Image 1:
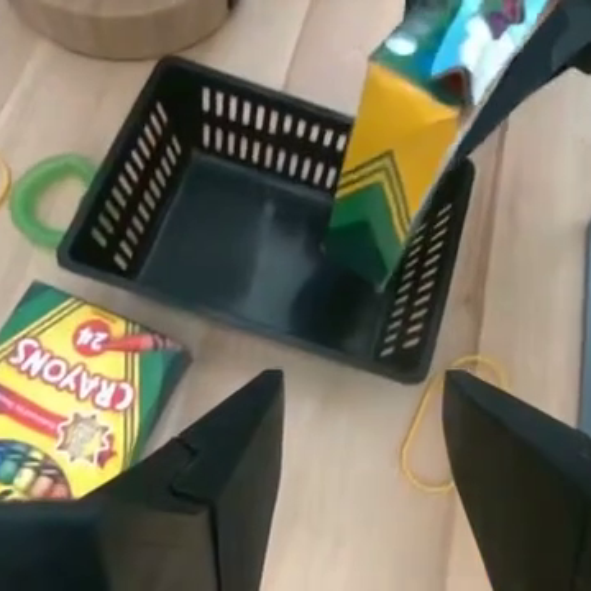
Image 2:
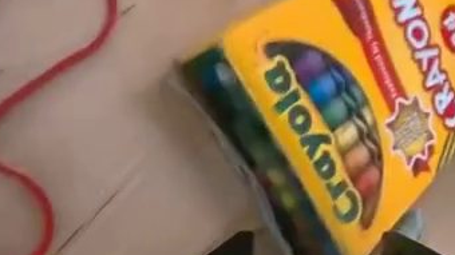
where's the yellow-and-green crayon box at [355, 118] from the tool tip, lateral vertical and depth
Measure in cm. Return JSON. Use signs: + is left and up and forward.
{"left_cm": -1.0, "up_cm": 2.7, "forward_cm": 2.5}
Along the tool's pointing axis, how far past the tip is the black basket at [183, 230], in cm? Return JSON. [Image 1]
{"answer_cm": 17.2}
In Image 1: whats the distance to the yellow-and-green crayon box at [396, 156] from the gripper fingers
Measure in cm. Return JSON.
{"answer_cm": 6.6}
